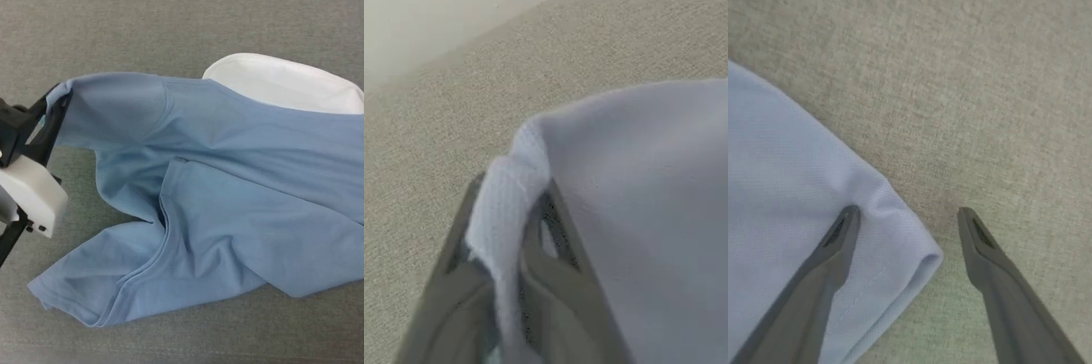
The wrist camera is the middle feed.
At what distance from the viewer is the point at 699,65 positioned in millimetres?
308

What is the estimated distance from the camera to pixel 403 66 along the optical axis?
1.774 feet

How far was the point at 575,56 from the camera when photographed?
34.1 centimetres

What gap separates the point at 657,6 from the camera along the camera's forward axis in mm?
351

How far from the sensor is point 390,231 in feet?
0.959

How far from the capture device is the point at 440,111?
34.2 centimetres

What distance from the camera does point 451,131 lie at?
328 mm

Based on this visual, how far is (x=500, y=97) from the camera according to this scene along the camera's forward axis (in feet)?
1.096

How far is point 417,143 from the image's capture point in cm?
32.8

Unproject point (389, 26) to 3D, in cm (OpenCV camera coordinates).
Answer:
(-14.7, -14.6, 50.7)
